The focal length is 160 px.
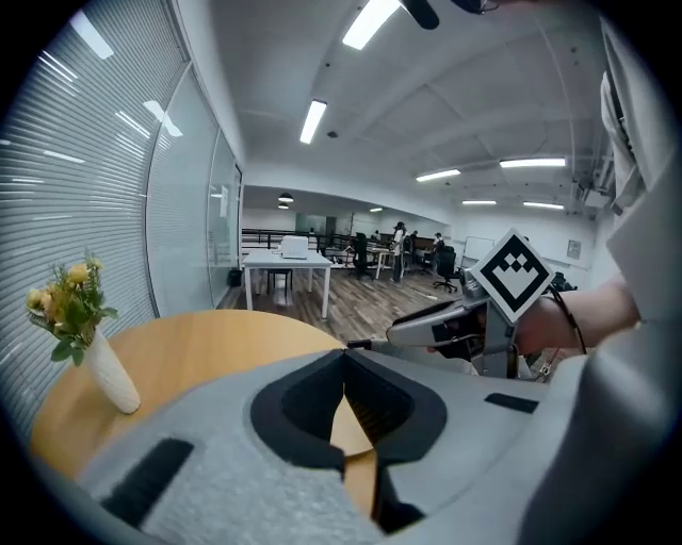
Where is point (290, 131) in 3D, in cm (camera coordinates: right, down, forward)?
(-116.2, -322.0, 287.5)

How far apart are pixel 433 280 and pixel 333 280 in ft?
10.481

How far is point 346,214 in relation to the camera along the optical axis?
520.5 centimetres

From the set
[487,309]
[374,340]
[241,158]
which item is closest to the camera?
[487,309]

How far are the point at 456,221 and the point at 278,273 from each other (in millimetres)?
7045

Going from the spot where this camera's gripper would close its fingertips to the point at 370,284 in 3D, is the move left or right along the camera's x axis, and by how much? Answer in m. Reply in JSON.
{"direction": "right", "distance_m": 0.665}

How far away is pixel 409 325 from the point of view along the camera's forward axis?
7.01 inches

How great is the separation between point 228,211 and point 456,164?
5827 millimetres

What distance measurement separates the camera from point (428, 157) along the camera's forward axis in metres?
3.570

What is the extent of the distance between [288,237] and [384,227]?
4.437 meters

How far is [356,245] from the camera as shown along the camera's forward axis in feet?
12.730

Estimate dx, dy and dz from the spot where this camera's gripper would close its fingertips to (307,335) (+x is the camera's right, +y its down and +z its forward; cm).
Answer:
(-12.8, 17.5, 43.1)

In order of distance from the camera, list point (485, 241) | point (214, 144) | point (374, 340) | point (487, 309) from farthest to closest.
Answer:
point (485, 241)
point (214, 144)
point (374, 340)
point (487, 309)

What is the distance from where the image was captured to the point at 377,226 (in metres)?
5.464

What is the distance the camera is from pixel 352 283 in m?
3.639

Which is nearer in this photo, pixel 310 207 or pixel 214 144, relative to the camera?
pixel 214 144

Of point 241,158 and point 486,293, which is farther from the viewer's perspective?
point 241,158

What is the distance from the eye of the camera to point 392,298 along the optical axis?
117.27 inches

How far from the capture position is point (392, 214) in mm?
5434

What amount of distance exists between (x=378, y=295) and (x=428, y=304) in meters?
0.974

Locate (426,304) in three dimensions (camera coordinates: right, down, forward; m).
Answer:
(1.609, 0.625, 2.780)

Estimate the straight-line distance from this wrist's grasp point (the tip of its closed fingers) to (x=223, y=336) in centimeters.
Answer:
56.8

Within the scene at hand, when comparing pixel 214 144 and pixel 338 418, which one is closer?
pixel 338 418

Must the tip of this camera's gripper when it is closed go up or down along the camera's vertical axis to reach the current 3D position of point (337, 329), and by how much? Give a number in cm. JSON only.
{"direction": "down", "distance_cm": 64.3}

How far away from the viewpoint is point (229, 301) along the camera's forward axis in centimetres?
217.7

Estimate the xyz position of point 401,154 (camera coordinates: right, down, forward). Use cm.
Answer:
(169.8, -333.0, 379.8)

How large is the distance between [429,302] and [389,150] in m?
4.065
